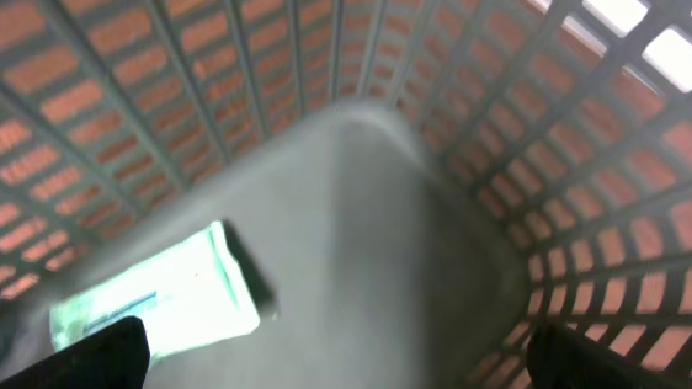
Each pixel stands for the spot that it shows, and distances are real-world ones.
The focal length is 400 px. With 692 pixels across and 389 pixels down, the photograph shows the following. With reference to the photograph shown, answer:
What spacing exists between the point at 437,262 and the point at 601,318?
11.4 centimetres

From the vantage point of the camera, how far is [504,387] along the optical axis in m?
0.238

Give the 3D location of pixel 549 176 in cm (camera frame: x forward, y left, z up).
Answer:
(25.5, -12.8, 1.1)

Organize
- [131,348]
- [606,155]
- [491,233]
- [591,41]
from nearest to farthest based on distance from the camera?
[131,348] → [591,41] → [606,155] → [491,233]

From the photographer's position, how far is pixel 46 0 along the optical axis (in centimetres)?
14.6

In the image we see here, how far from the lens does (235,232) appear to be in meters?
0.307

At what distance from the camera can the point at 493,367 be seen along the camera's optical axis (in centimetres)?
26.7

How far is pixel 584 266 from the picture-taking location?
0.254m

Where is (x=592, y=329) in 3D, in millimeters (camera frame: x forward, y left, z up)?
(225, -138, -75)

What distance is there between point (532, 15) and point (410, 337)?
8.63 inches

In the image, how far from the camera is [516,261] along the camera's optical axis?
1.024 feet

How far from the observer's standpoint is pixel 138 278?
262 millimetres

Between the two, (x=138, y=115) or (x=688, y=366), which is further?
(x=138, y=115)

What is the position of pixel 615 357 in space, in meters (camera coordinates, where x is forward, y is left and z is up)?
(0.073, -0.049, -0.030)

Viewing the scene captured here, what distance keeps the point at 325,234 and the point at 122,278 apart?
5.75 inches

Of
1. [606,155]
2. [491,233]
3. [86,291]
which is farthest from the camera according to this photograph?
[491,233]

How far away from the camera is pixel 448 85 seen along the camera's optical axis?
0.928ft

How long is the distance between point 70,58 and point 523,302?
1.034 feet

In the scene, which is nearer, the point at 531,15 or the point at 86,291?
the point at 531,15

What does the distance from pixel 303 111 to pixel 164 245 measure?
15.1cm

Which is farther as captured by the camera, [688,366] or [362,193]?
[362,193]

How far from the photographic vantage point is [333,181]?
1.081 ft

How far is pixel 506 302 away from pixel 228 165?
0.779 feet
